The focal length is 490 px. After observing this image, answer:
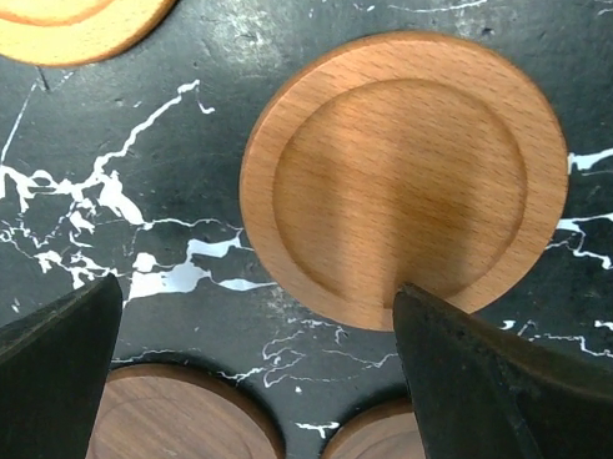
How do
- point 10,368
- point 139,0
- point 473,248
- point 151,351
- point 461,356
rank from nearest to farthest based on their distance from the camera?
point 10,368 → point 461,356 → point 139,0 → point 473,248 → point 151,351

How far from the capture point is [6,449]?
8.0 centimetres

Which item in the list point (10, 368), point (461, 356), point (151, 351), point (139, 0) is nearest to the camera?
point (10, 368)

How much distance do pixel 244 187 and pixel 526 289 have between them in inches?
3.68

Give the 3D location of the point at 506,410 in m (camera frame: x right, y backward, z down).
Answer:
(0.033, -0.084, 0.030)

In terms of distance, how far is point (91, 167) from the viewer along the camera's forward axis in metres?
0.15

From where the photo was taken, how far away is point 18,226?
0.16m

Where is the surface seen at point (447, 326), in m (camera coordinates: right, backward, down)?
(0.031, -0.110, 0.021)

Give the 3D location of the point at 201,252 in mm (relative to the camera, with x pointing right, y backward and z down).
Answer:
(-35, -160, 8)

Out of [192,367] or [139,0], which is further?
[192,367]

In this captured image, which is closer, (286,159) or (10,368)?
(10,368)

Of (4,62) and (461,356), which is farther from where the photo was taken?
(4,62)

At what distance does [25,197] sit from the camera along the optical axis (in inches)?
6.12

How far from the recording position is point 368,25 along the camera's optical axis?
129 mm

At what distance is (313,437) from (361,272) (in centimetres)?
8.0

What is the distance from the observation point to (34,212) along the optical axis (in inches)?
6.20

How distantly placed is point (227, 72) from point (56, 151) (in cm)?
6.1

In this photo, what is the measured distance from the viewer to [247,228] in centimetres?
14.6

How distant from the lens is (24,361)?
8.6 centimetres

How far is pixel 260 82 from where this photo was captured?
13.6cm

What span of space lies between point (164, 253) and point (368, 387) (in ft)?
0.29

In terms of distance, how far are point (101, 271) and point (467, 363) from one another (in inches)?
4.85

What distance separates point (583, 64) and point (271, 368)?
0.438ft
